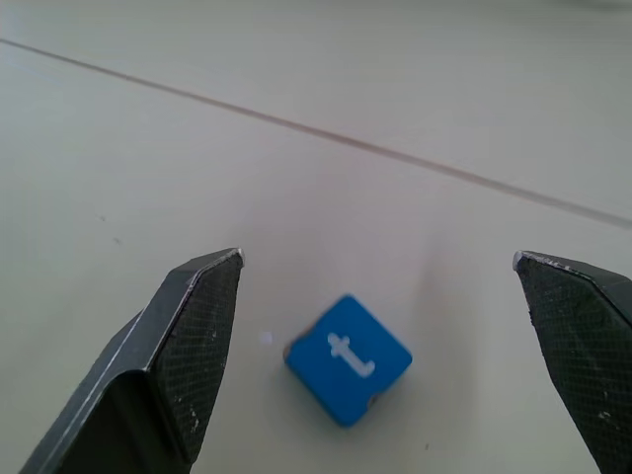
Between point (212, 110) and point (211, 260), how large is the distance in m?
0.130

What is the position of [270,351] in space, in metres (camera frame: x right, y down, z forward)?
(-0.013, 0.037, 0.125)

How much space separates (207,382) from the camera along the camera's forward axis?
75mm

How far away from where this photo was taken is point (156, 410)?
60 millimetres

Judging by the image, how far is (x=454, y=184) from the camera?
17.5 cm

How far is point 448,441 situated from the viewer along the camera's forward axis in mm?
112

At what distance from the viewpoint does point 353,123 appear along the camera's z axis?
194mm

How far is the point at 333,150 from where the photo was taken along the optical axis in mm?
183

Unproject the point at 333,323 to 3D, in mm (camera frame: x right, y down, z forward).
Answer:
(7, 28, 124)

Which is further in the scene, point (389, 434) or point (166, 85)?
point (166, 85)

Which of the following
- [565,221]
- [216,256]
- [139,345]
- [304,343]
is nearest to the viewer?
[139,345]

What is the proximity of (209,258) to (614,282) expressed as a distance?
0.082m

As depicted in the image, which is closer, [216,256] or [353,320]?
[216,256]

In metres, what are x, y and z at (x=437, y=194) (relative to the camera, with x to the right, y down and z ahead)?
(0.055, -0.019, 0.171)

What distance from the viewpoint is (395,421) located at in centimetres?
11.6

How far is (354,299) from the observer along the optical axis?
0.423 ft

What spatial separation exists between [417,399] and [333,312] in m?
0.037

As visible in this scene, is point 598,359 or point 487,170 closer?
point 598,359

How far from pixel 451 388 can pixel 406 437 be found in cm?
2.1

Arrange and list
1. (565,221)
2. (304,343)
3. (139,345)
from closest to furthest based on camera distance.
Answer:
(139,345)
(304,343)
(565,221)

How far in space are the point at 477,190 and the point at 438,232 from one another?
0.109 feet

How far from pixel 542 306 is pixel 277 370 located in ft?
0.250

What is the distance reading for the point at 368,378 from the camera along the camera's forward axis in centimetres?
11.7
